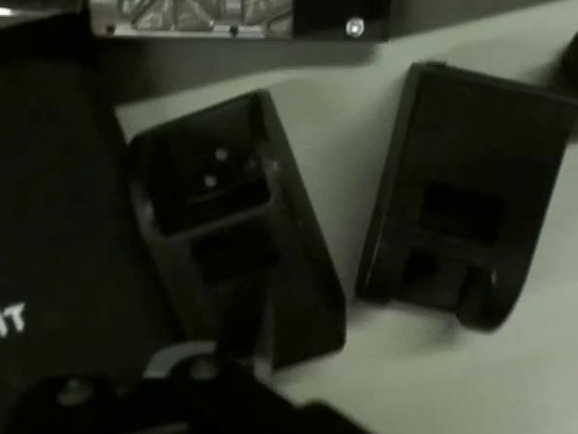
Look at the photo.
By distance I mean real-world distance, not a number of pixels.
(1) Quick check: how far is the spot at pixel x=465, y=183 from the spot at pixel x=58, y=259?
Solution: ~5.1 in
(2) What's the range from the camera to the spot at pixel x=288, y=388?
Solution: ~10.6 in
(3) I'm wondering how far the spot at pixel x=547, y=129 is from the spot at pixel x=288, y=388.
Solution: ~5.4 in
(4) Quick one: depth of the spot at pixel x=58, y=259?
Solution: ~9.2 in
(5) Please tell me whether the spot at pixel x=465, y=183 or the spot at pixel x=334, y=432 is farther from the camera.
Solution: the spot at pixel x=465, y=183
